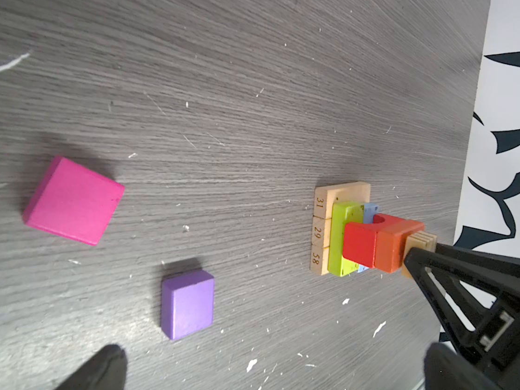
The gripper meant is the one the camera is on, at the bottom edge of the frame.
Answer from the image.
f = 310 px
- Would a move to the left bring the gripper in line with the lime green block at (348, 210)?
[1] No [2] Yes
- 1
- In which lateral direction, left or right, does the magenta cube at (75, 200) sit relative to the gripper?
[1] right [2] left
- 2
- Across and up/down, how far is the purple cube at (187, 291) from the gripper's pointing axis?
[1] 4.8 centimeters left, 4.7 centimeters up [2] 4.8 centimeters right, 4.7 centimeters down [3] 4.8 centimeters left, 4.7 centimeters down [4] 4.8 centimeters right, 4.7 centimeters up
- 3
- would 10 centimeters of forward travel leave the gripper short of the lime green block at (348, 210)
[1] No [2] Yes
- 2
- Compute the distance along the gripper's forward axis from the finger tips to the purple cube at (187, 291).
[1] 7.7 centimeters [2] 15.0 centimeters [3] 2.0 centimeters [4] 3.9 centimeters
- 1
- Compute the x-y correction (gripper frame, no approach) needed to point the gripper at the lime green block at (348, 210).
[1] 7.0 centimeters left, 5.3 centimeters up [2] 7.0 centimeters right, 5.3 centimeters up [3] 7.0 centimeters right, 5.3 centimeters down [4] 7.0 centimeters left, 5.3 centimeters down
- 3
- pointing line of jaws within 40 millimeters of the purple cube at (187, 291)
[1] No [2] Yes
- 1
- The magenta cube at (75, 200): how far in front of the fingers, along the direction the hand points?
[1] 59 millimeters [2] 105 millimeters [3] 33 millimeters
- 1
